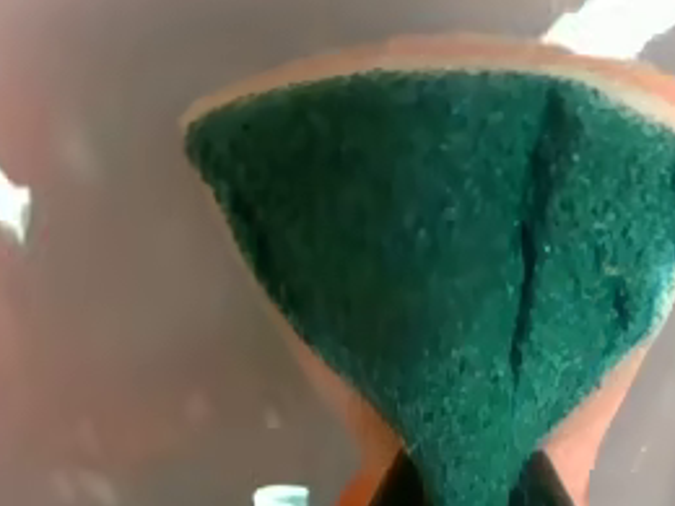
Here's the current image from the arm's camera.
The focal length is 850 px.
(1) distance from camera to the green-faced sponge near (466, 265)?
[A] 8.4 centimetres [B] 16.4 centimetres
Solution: [A] 8.4 centimetres
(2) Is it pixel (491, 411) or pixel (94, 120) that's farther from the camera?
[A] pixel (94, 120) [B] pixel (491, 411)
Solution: [A] pixel (94, 120)
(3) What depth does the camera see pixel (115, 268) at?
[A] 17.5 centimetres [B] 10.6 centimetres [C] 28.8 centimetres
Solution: [A] 17.5 centimetres
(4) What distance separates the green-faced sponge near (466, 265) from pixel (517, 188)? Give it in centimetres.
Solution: 1.0 centimetres.
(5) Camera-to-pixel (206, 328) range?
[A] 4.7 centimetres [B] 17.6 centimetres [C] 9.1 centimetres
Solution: [B] 17.6 centimetres
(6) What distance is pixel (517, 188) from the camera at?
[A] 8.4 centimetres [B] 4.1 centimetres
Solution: [A] 8.4 centimetres
